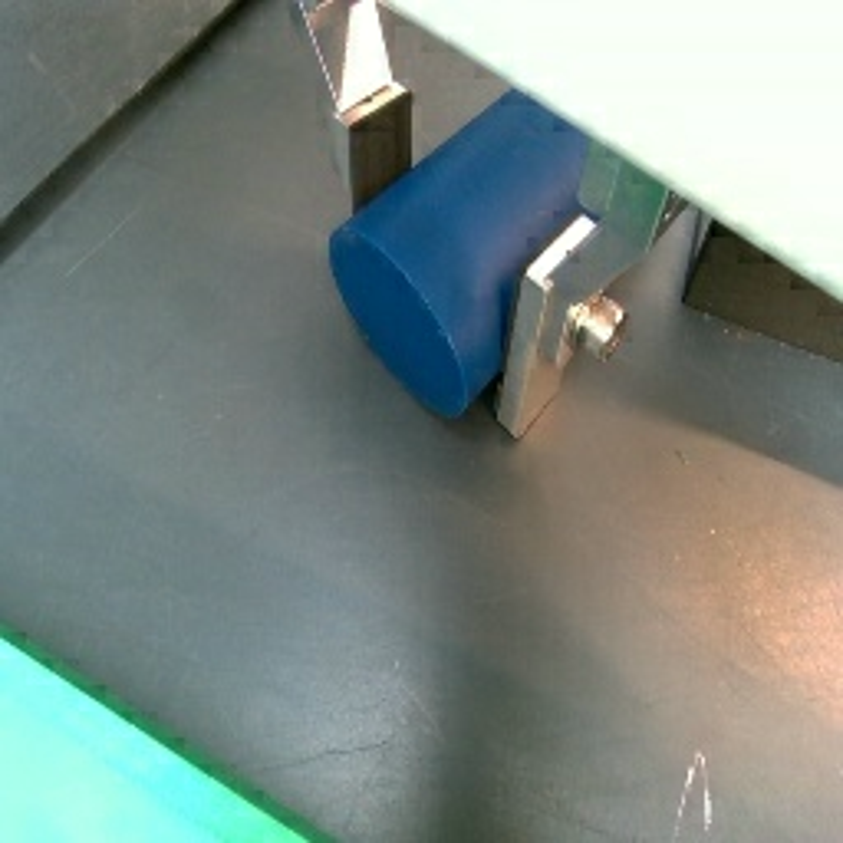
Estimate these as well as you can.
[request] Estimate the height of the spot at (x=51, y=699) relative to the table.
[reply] Around 4.9 cm.
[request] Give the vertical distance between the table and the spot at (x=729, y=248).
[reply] Around 1.8 cm.
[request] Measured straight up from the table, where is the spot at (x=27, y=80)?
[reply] Around 2.3 cm.
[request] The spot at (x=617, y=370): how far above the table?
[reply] Around 0.0 cm.
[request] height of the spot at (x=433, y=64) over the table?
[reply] Around 0.0 cm.
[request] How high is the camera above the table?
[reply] Around 11.6 cm.
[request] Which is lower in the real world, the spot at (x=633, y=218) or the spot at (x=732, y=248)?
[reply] The spot at (x=732, y=248).
